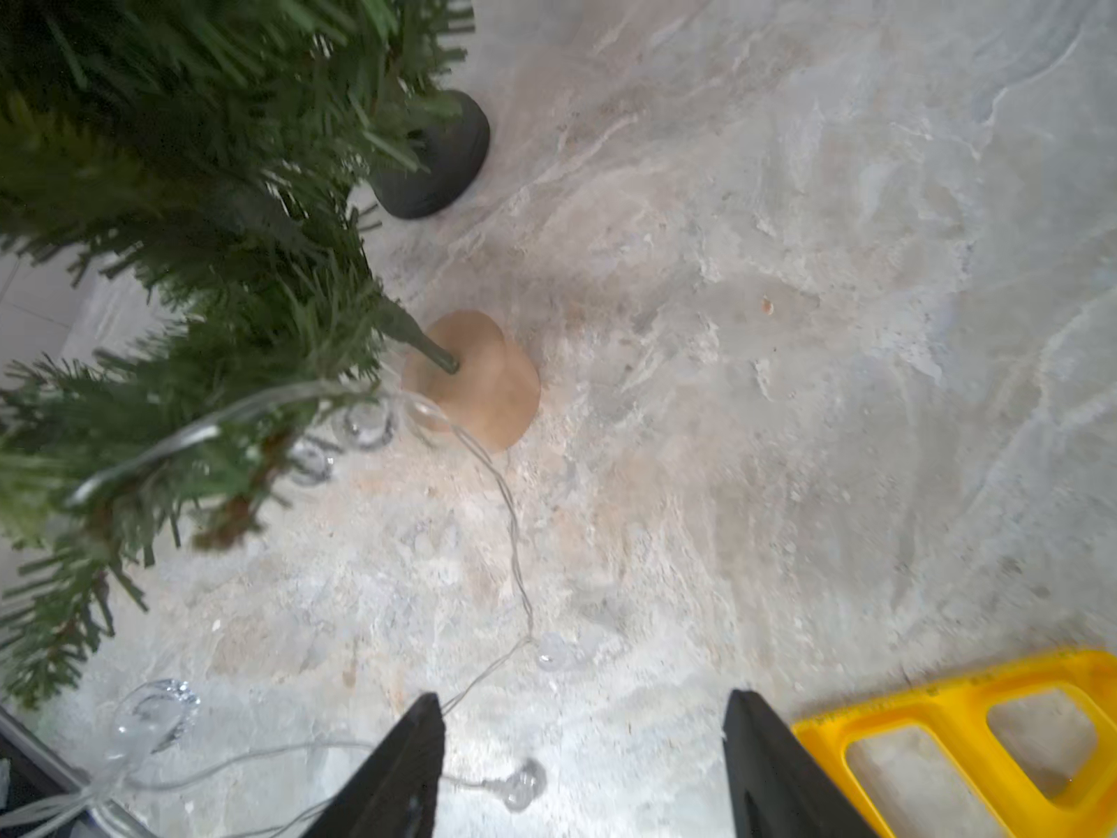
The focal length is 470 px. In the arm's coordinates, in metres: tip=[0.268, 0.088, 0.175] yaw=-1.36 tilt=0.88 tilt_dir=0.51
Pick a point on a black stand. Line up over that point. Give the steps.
Black stand: at (435, 187)
Where the gripper would land: (696, 665)
Error right in the picture ≈ -0.190 m
Error up in the picture ≈ 0.345 m
Picture right, in the arm's axes = (cos(yaw), sin(yaw)) = (cos(-1.36), sin(-1.36)) = (0.209, -0.978)
Picture up, in the arm's axes = (-sin(yaw), cos(yaw)) = (0.978, 0.209)
Move = error right × picture right + error up × picture up = -0.190 × (0.209, -0.978) + 0.345 × (0.978, 0.209) = (0.298, 0.258) m
New position = tip + move = (0.268, 0.088) + (0.298, 0.258) = (0.566, 0.346) m
Length of the move = √(0.298² + 0.258²) = 0.394 m
Already lined up (within 0.02 m)? 0.394 ≥ 0.02, so no
